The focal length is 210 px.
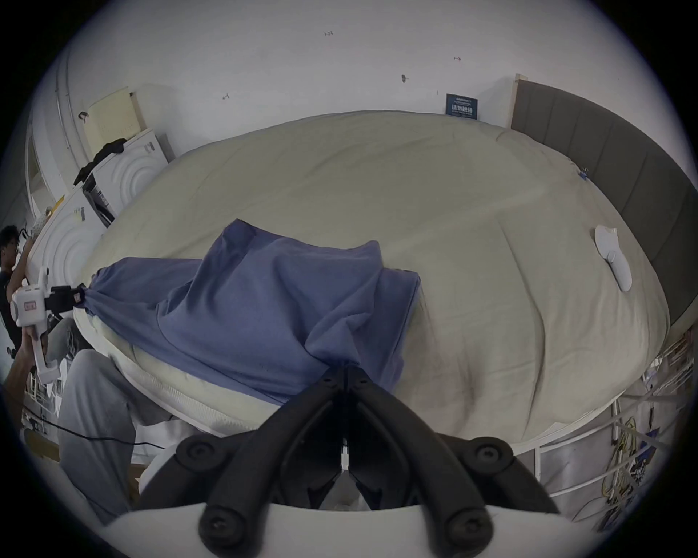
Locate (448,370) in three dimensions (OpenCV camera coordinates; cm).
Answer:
(7.6, 7.0, 13.7)

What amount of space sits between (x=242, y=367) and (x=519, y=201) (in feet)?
1.413

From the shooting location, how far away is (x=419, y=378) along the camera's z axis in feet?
0.450

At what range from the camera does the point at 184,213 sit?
0.337 meters

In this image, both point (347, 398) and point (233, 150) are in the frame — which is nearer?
point (347, 398)

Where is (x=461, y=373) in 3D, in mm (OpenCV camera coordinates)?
(86, 73, 133)

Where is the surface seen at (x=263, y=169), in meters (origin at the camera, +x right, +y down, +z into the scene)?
(-0.191, -0.245, 0.391)

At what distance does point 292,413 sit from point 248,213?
0.300 metres

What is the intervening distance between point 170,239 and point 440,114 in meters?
1.173

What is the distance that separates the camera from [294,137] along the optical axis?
52.7 cm

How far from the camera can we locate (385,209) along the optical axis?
25.2 centimetres

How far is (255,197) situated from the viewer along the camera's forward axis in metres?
0.313

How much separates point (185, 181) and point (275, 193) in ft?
1.578

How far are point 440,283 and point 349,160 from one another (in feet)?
0.989

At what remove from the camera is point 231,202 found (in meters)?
0.319

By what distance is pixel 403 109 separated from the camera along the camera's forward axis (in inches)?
31.11

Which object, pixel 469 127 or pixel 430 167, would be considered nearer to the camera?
pixel 430 167

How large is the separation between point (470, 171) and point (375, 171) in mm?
181

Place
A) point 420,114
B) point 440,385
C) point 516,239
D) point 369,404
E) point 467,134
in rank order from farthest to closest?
point 420,114 → point 467,134 → point 516,239 → point 440,385 → point 369,404

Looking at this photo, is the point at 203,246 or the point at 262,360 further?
the point at 203,246

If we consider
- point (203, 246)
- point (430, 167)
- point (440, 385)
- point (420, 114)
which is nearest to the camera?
point (440, 385)

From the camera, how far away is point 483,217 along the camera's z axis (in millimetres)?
230

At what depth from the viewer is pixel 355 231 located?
233 mm
